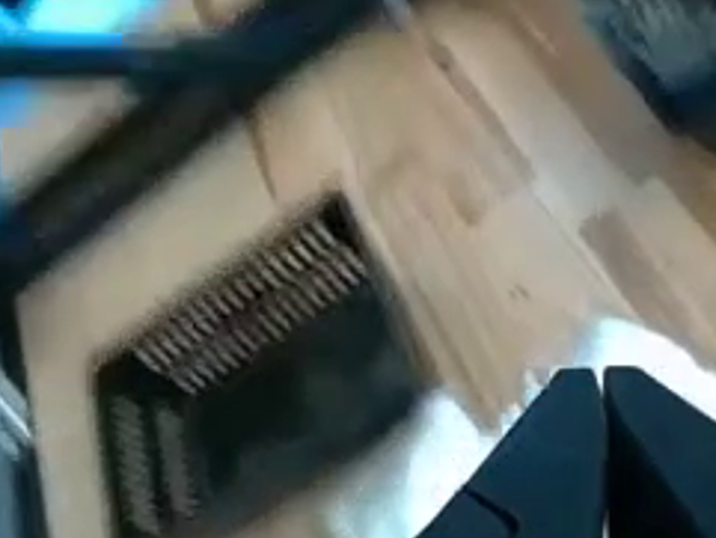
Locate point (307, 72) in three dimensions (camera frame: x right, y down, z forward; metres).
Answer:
(-0.029, -0.122, 0.607)

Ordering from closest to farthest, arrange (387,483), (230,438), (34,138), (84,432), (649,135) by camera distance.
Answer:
(387,483), (649,135), (230,438), (84,432), (34,138)

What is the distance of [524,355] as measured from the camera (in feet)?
1.384

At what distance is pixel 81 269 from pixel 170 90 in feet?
0.413

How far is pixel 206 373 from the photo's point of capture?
0.511m

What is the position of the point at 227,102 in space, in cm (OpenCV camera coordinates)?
(-7.8, -10.4, 61.4)

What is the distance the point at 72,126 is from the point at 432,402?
40.2 cm

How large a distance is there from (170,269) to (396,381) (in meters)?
0.227

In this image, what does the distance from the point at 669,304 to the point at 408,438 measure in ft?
0.408

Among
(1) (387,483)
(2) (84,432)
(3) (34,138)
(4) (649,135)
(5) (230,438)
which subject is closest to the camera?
(1) (387,483)

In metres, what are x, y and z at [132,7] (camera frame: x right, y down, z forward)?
(-0.167, -0.199, 0.760)

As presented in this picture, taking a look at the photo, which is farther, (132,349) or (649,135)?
(132,349)

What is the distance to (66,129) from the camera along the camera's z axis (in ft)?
2.327

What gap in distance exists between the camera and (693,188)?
1.342 feet

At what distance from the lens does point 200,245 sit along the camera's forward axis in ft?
1.918

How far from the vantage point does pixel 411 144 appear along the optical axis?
52.5 cm

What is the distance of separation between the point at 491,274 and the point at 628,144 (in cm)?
9.0

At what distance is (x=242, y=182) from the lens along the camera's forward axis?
0.590 metres

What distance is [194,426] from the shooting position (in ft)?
1.675

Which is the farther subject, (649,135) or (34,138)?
(34,138)

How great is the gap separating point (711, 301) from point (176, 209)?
34.9 centimetres

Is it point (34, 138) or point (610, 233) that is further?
point (34, 138)

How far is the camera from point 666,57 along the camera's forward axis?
15.52 inches
